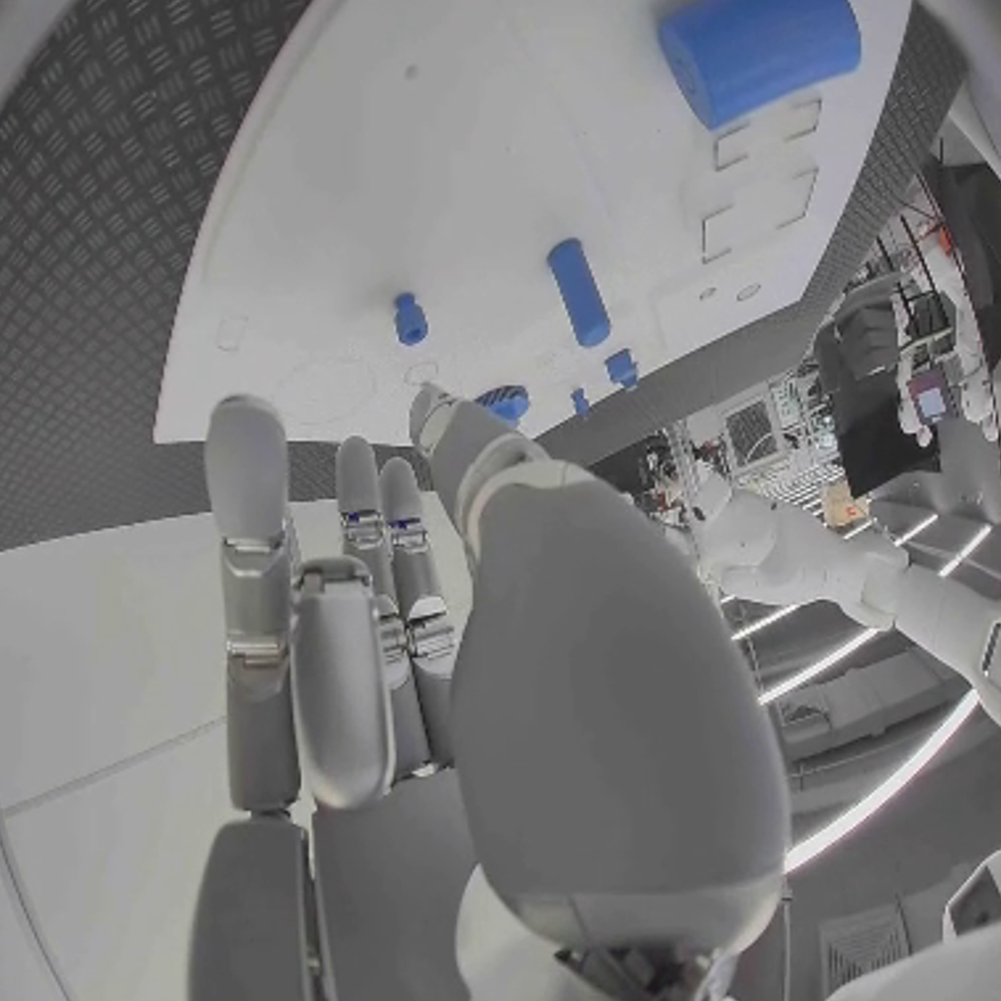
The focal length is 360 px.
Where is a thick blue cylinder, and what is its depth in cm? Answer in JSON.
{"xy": [574, 278], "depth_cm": 13.6}
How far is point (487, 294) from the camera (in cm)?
16.6
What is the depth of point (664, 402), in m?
0.517
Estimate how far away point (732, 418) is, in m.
2.127
